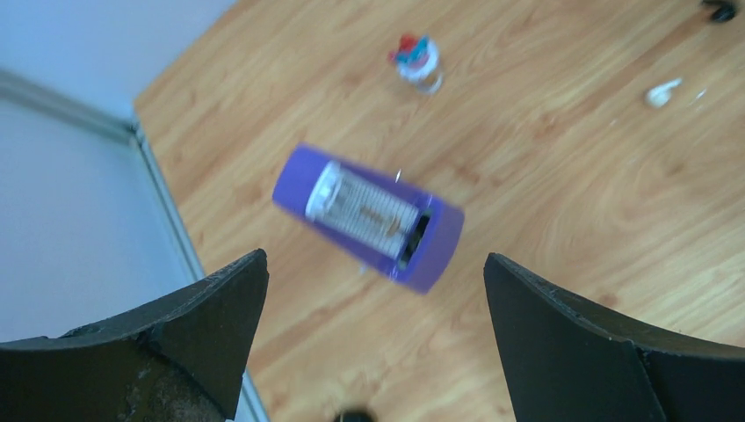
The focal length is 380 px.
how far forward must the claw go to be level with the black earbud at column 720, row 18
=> 25.7 cm.
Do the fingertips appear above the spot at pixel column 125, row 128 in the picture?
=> No.
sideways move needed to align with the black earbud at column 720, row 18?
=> Right by 29.5 cm.
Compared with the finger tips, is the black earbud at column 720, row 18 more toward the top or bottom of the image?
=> Top.
